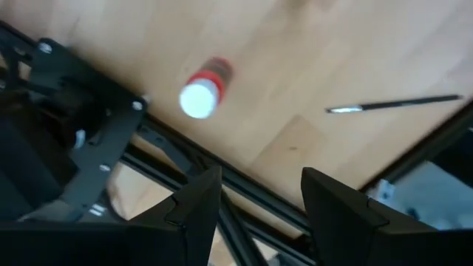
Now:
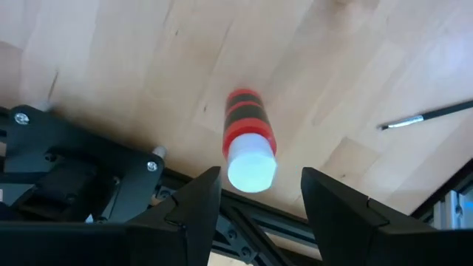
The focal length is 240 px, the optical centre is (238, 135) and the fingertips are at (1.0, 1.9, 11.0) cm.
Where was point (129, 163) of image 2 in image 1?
[120, 100]
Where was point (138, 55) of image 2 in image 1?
[141, 15]
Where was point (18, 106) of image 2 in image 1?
[44, 38]
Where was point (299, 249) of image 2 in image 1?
[251, 209]
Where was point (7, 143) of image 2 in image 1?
[32, 66]
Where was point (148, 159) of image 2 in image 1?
[134, 99]
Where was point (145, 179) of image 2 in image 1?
[130, 115]
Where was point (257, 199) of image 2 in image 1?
[219, 154]
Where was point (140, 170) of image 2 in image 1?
[127, 106]
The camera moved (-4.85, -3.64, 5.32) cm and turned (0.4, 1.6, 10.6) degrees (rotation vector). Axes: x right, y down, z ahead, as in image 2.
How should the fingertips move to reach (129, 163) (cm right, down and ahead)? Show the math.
Match in image 1: (120, 100)
Lens distortion: small
Corrected for the turn = (120, 100) rotated by (-0.4, -1.6, -10.6) degrees = (107, 124)
Shift in y = 124 - 163 = -39 px
Pixels from centre = 124 - 135 = -11 px
Depth = (focal length * move down - pixels from centre * move ahead) / shift = (240 * (-3.64) - (-11) * 5.32) / (-39) = (-873.6 - (-58.52)) / (-39) = -815.08 / (-39) = 20.9 cm
Right of the camera = (x - centre x) * depth / focal length = (129 - 238) * 20.9 / 240 = -9.5 cm
Down from the camera = (y - centre y) * depth / focal length = (163 - 135) * 20.9 / 240 = 2.4 cm
Offset = (right, down, depth) - fingertips = (-9.5, 2.4, 20.9) - (1.0, 1.9, 11.0) = (-10.5, 0.5, 9.9) cm
Between the fingers? no
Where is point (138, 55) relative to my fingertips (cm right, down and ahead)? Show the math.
Match in image 1: (141, 15)
Lens distortion: small
Corrected for the turn = (141, 15) rotated by (-0.4, -1.6, -10.6) degrees = (113, 36)
Shift in x = 113 - 138 = -25 px
Pixels from centre = 113 - 238 = -125 px
Depth = (focal length * move right - pixels from centre * move ahead) / shift = (240 * (-4.85) - (-125) * 5.32) / (-25) = (-1164 - (-665)) / (-25) = -499 / (-25) = 20.0 cm
Right of the camera = (x - centre x) * depth / focal length = (138 - 238) * 20.0 / 240 = -8.3 cm
Down from the camera = (y - centre y) * depth / focal length = (55 - 135) * 20.0 / 240 = -6.7 cm
Offset = (right, down, depth) - fingertips = (-8.3, -6.7, 20.0) - (1.0, 1.9, 11.0) = (-9.3, -8.6, 9.0) cm
Between the fingers? no
